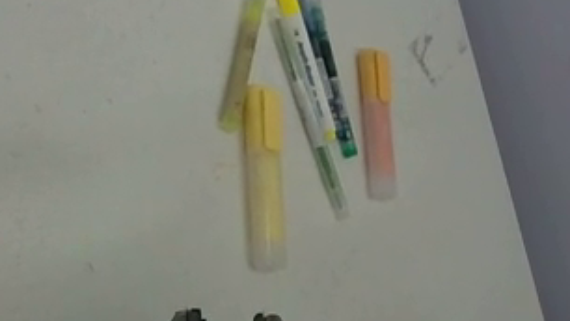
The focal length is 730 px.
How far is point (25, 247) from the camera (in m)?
0.348
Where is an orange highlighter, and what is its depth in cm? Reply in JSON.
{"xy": [373, 60], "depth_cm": 56.1}
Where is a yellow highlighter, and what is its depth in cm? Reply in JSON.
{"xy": [261, 107], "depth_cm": 46.2}
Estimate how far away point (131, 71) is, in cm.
41.3
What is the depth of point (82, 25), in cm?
39.6
